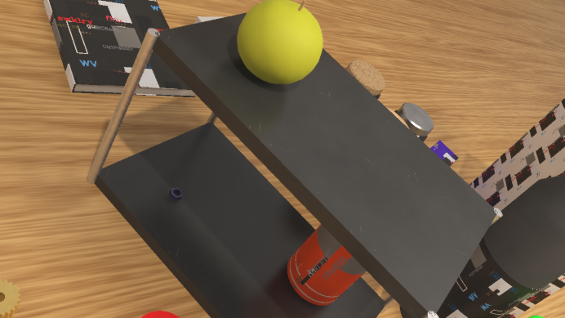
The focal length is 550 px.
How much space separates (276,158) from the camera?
435mm

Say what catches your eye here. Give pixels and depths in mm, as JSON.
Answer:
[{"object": "bottle", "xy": [535, 244], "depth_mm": 545}, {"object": "book", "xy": [104, 30], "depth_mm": 741}]

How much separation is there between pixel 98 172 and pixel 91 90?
143 mm

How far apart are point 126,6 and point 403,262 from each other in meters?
0.581

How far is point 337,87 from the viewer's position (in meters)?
0.553

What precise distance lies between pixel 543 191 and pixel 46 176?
1.655ft

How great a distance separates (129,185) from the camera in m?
0.592

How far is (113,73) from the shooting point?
0.694 metres

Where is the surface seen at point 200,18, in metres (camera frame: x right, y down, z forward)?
(-0.127, -0.217, 0.842)

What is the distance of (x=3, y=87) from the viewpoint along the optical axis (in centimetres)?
61.6

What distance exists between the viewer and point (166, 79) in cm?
73.6

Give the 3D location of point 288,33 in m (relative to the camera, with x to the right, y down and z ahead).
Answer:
(0.005, -0.103, 0.448)

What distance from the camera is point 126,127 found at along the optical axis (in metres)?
0.666

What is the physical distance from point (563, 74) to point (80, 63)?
1527 mm

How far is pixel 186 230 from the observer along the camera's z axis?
59.0 centimetres
